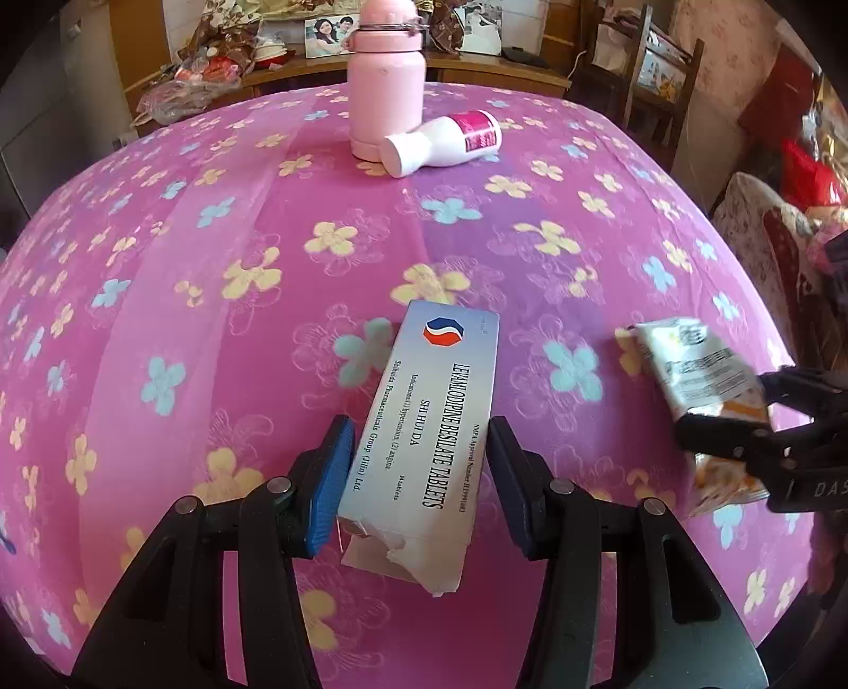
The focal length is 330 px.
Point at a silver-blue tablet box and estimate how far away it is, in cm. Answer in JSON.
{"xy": [440, 398], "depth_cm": 12.2}
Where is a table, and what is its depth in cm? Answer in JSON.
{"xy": [212, 265], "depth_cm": 19.6}
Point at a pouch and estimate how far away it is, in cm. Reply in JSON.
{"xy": [689, 361], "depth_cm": 14.9}
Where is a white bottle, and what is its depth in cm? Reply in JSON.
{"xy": [445, 141], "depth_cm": 23.7}
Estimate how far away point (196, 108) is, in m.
0.76
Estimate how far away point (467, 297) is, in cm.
18.8
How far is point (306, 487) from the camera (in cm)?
7.7
